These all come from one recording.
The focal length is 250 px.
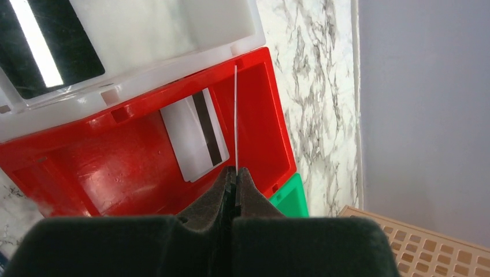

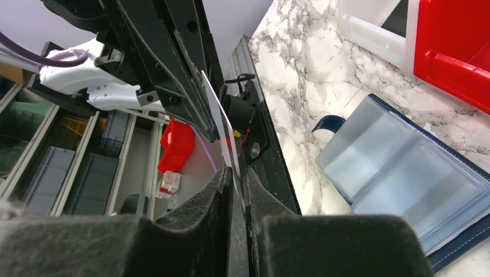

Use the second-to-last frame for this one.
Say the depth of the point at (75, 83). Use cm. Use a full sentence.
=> The camera sees the point at (75, 83) at a depth of 17.6 cm.
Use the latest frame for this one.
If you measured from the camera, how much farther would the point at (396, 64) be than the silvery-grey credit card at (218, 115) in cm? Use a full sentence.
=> The front-to-back separation from the silvery-grey credit card at (218, 115) back to the point at (396, 64) is 8.2 cm.
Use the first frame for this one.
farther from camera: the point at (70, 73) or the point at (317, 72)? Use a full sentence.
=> Comparing the point at (70, 73) with the point at (317, 72), the object at greater depth is the point at (317, 72).
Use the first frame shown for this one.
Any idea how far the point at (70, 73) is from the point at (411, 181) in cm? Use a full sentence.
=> The segment joining the point at (70, 73) and the point at (411, 181) has a length of 57.2 cm.
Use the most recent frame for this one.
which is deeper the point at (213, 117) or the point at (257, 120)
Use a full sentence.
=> From the camera's viewpoint, the farther of the point at (213, 117) and the point at (257, 120) is the point at (257, 120).
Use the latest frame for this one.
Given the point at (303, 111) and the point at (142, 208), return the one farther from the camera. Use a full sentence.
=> Comparing the point at (303, 111) with the point at (142, 208), the object at greater depth is the point at (142, 208).
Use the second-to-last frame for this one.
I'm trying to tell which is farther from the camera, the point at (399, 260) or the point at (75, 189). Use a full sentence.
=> Of the point at (399, 260) and the point at (75, 189), the more remote from the camera is the point at (399, 260).
